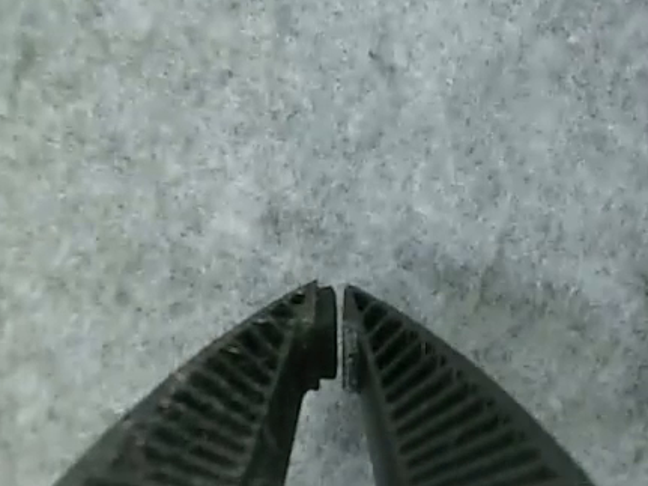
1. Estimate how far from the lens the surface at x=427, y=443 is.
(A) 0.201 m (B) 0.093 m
B
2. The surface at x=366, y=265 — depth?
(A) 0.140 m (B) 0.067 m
A
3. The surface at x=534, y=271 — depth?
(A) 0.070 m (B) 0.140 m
B
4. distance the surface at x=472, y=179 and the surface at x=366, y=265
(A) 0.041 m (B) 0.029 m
B
